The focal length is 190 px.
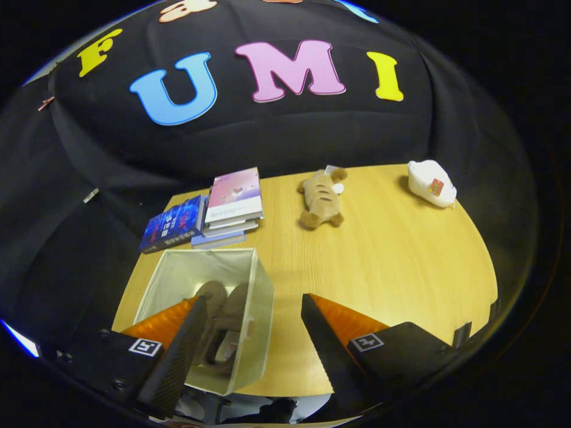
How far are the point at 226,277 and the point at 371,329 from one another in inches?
12.88

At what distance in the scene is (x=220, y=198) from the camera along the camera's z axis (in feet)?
1.757

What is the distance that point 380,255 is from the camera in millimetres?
428

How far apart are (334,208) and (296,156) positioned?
1.177 ft

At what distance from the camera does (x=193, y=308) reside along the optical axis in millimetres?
110

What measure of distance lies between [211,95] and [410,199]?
778 mm

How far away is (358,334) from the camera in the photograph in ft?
0.268

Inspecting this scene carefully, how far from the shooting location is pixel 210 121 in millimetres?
600

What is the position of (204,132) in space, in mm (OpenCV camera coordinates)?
(-292, -357, 630)

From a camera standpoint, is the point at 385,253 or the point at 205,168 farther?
the point at 205,168

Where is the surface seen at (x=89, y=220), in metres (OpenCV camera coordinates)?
(-0.903, 0.024, 0.562)

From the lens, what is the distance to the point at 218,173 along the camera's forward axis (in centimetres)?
77.7

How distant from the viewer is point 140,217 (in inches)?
32.51

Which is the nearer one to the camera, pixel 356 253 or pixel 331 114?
pixel 356 253

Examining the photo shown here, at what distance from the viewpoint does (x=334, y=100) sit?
1.957 ft

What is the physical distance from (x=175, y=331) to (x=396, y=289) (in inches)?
16.93

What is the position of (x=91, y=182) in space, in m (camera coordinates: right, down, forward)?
(-0.942, -0.203, 0.589)

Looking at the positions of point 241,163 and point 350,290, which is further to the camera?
point 241,163

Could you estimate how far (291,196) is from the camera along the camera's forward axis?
2.131 feet

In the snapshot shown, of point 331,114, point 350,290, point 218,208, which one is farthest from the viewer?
point 331,114

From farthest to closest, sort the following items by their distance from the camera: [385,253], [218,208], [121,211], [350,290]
[121,211] → [218,208] → [385,253] → [350,290]

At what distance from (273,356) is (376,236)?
0.403m

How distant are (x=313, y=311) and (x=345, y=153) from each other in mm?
777
